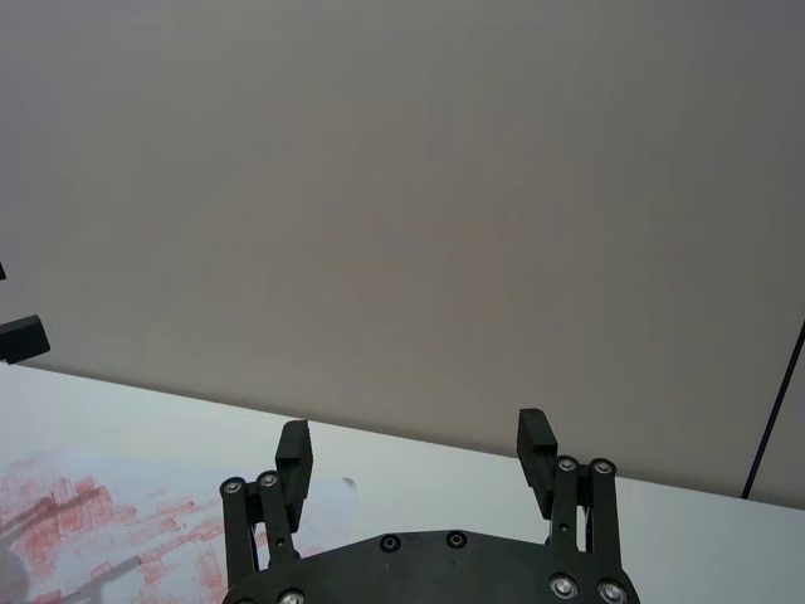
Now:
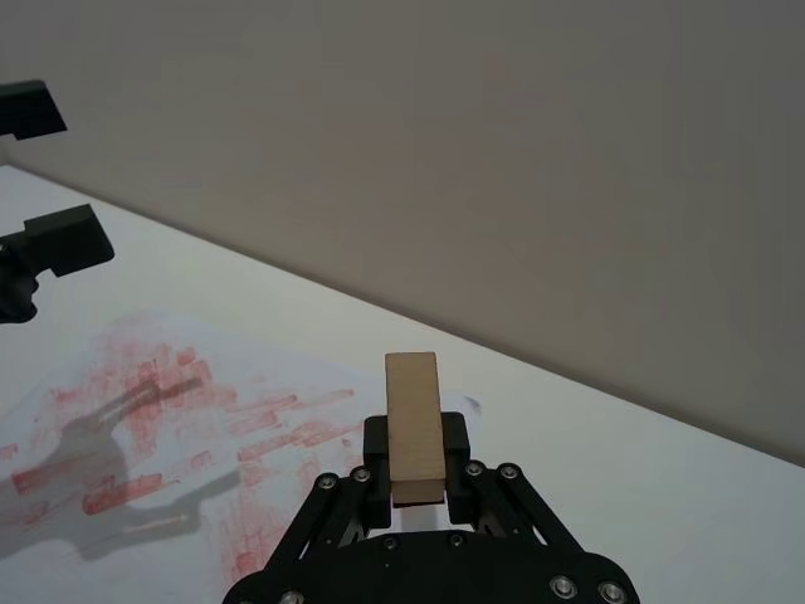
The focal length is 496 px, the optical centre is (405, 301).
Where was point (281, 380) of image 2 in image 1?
[177, 491]
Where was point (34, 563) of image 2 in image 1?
out of view
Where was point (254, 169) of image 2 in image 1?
[149, 319]
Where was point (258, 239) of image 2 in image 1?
[152, 380]
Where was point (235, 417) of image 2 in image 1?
[135, 528]
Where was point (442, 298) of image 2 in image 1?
[314, 405]
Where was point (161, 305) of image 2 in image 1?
[59, 446]
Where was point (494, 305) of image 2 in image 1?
[356, 403]
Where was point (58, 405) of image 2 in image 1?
out of view
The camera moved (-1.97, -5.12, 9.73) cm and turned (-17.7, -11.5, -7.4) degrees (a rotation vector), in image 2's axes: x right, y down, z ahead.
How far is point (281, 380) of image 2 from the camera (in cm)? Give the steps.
In image 1: (177, 491)
Lens distortion: small
Without the rotation = (177, 491) rotated by (17.7, 11.5, 7.4) degrees = (288, 302)
Shift in y = 302 − 380 = -78 px
Pixels from centre = 302 − 301 = 1 px
Depth = (focal length × move down − pixels from centre × move ahead) / shift = (496 × (-5.12) − 1 × 9.73) / (-78) = (-2539.52 − 9.73) / (-78) = -2549.25 / (-78) = 32.7 cm
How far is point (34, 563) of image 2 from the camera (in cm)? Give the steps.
In image 1: out of view, so can't triangulate
Depth ≈ 25.4 cm
